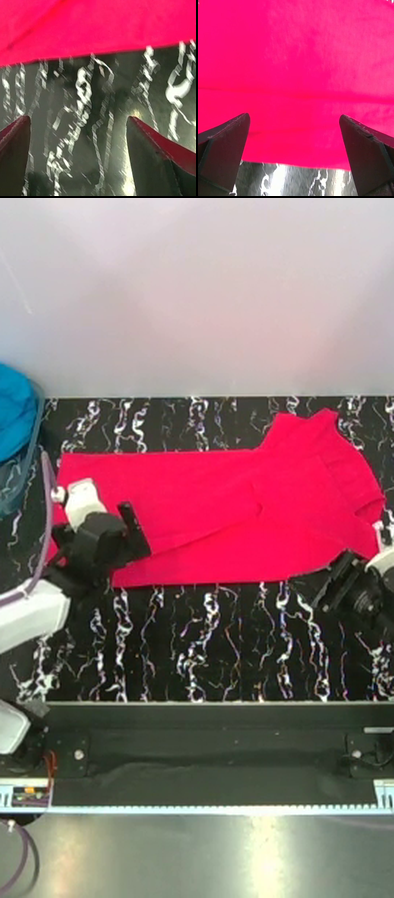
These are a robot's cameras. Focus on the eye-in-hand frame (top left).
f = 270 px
How far away from the viewer does the spot at pixel x=101, y=183 sit? In centimetres, please.

The spot at pixel x=101, y=183 sits about 31 cm away.

Are the camera and the spot at pixel x=64, y=63 separated by more than 60 cm?

no

What's the as-the-crow-flies distance from the spot at pixel x=82, y=35 to the spot at pixel x=151, y=20? In centimetres, please.

Close to 10 cm.

Q: distance between the spot at pixel x=143, y=101 and the spot at pixel x=106, y=192? In centimetres, please.

Roughly 11 cm.

